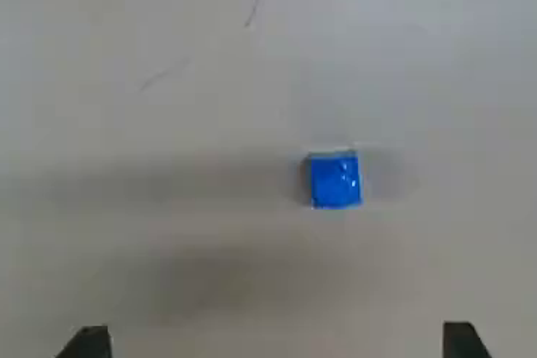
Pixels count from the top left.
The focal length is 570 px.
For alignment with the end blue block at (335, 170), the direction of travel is right.
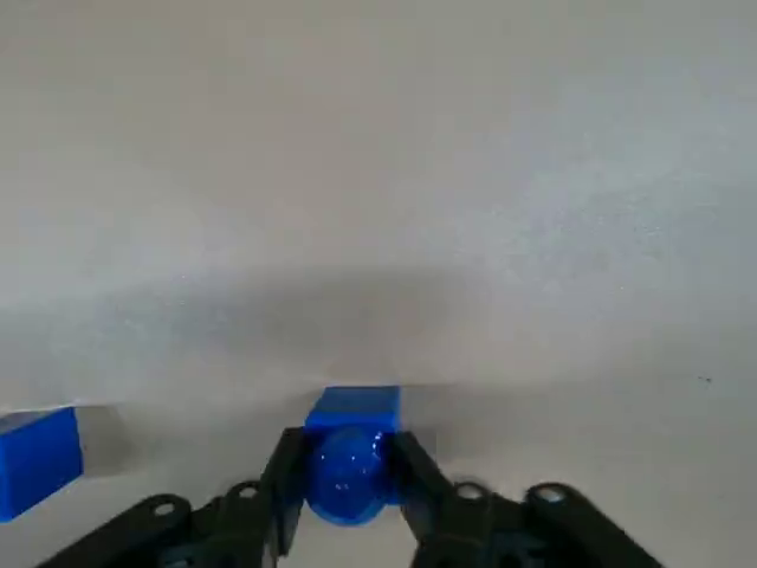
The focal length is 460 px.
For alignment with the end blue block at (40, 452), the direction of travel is left.
